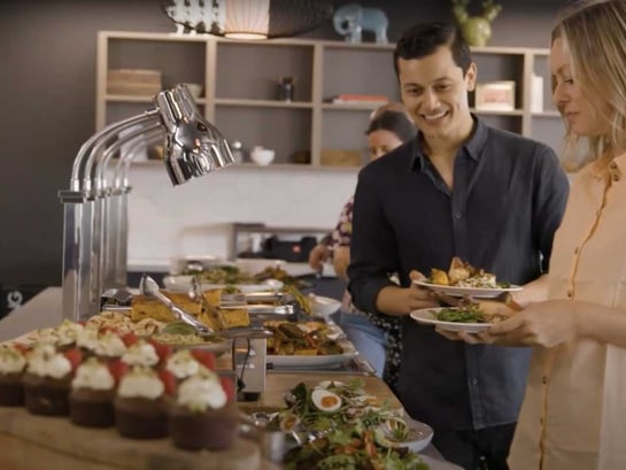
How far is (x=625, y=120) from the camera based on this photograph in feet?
7.16

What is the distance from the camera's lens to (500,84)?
24.4 ft

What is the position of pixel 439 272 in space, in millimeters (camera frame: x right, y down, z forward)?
(287, 86, 2737)

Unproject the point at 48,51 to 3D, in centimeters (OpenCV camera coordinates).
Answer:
(-167, -116, 770)

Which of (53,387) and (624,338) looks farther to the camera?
(624,338)

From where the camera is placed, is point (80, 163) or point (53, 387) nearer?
point (53, 387)

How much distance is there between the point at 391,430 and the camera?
2.09 m

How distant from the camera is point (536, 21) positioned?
7780 millimetres

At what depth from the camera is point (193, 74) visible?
7658mm

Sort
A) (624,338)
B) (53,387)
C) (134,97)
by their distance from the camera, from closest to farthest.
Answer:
(53,387), (624,338), (134,97)

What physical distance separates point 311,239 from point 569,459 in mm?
5300

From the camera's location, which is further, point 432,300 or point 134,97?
point 134,97

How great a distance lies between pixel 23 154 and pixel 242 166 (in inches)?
55.5

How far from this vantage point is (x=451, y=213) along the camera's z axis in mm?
2991

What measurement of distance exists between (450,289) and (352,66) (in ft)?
17.0

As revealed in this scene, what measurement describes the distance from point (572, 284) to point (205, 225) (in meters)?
5.71

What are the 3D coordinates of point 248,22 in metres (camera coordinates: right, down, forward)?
(-0.20, -0.66, 3.77)

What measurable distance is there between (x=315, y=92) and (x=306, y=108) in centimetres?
29

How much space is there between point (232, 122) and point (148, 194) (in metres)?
0.71

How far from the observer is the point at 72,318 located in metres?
2.85

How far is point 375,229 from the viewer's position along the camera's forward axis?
3.13 meters

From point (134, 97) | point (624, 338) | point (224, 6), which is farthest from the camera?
point (134, 97)

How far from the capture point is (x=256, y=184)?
7796 millimetres
